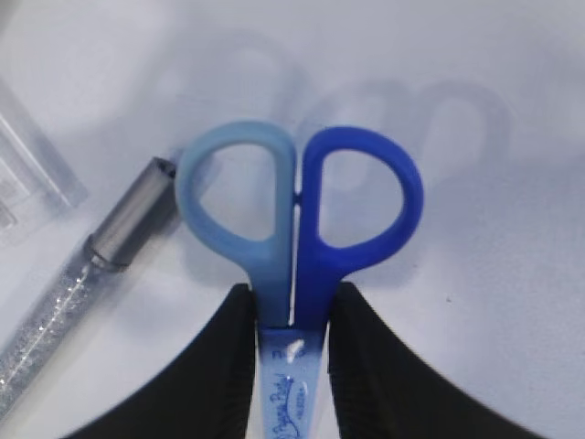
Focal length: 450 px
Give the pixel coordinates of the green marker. I can't tell, because I don't see any green marker.
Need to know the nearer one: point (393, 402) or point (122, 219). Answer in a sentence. Between point (393, 402) and point (122, 219), the one that comes first in depth is point (393, 402).
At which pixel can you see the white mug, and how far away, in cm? I don't see a white mug.
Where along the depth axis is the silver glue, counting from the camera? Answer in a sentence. As far as I can tell, the silver glue is 13 cm from the camera.
